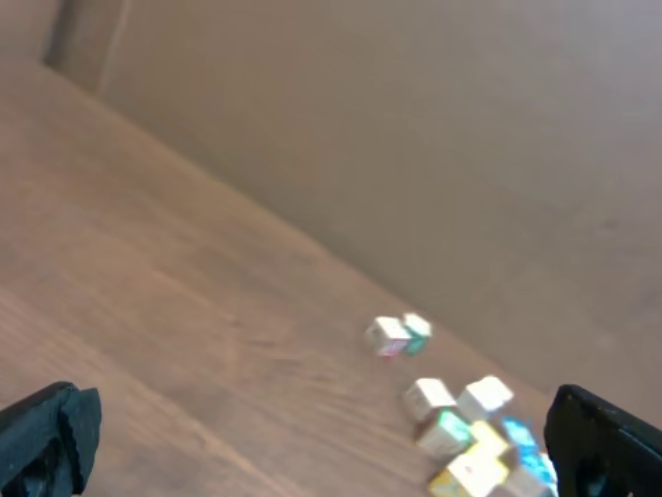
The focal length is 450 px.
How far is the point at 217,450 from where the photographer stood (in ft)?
0.932

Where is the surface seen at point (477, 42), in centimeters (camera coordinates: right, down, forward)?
(17.1, -24.1, 53.6)

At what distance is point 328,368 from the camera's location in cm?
41.7

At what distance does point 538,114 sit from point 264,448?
1.564 feet

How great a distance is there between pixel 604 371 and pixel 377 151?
1.395 ft

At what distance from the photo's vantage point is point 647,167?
0.536 meters

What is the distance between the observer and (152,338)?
0.328 metres

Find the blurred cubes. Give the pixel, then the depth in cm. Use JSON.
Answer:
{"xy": [465, 436], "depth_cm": 39.4}

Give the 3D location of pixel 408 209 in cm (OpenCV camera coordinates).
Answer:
(10.3, -5.2, 61.6)

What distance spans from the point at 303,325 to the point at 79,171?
0.923ft

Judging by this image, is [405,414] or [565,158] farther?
[565,158]

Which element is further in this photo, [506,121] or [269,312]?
[506,121]

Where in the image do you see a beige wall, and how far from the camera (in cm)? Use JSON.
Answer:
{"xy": [444, 138], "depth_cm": 57.7}

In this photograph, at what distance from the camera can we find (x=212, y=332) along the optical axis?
370 mm

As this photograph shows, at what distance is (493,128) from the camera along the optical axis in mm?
561

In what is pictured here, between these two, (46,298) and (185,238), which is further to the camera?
(185,238)

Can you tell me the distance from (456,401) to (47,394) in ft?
1.487

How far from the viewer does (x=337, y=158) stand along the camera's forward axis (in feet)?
2.030

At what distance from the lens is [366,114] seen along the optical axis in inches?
23.30
